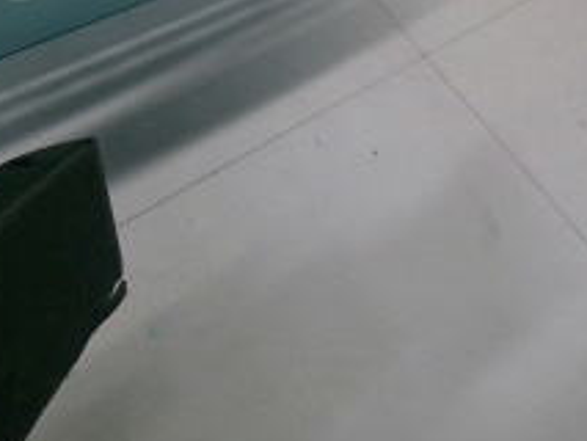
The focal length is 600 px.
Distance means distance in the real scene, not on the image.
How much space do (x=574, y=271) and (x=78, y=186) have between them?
0.12m

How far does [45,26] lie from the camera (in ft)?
0.49

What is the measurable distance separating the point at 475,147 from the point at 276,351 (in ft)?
0.24

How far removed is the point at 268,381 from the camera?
126mm

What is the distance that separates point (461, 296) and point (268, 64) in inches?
3.02

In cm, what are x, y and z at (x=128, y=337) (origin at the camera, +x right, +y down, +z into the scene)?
(-3.3, 2.4, 12.7)

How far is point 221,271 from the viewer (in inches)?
5.29

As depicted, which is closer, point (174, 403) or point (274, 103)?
point (174, 403)

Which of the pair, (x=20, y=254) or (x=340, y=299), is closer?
(x=20, y=254)

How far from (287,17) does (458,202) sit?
0.07m

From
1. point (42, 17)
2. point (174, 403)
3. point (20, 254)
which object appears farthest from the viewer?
point (42, 17)

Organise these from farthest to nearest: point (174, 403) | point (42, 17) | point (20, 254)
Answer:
point (42, 17), point (174, 403), point (20, 254)

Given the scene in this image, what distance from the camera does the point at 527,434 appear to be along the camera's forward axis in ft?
0.41

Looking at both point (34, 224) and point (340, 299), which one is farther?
point (340, 299)

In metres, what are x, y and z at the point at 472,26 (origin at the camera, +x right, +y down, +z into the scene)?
(0.052, -0.057, 0.169)

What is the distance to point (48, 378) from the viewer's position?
7.7cm

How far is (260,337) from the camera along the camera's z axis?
130 mm

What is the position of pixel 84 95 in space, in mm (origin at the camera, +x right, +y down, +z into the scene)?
(-49, -30, 148)

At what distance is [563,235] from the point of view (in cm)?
14.5

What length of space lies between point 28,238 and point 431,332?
0.292 feet

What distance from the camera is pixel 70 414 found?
0.12m

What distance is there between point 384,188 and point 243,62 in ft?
0.16

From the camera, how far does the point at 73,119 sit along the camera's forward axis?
146 millimetres
